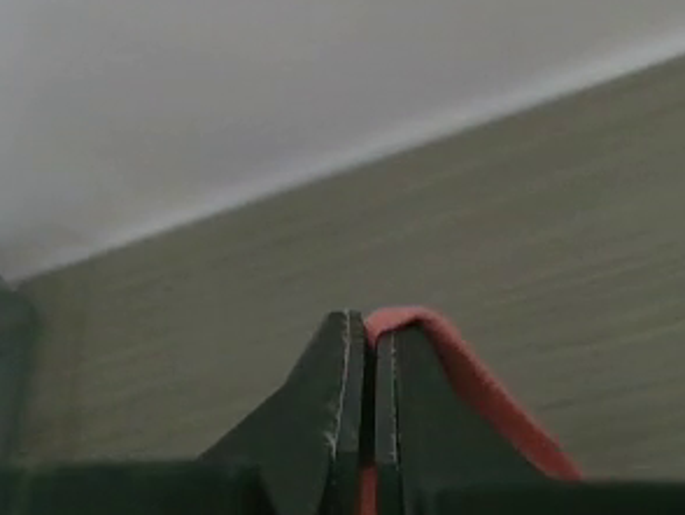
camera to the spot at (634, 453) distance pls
54.3 cm.
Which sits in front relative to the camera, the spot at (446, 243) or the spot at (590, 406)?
The spot at (590, 406).
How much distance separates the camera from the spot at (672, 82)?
64.6 cm.
